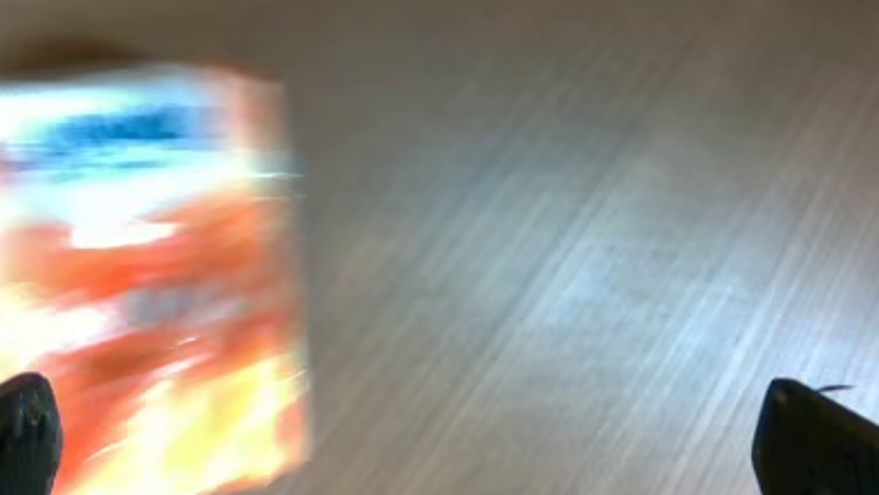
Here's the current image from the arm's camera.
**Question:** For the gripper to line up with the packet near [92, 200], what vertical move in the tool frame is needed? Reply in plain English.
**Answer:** From the hand camera's perspective, the packet near [92, 200] is offset from the gripper centerline by 0.7cm up.

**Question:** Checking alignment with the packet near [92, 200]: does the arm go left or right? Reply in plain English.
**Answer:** For alignment with the packet near [92, 200], the direction of travel is left.

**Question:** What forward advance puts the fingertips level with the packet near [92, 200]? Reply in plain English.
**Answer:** The gripper's remaining advance to be level with the packet near [92, 200] is 4.4cm.

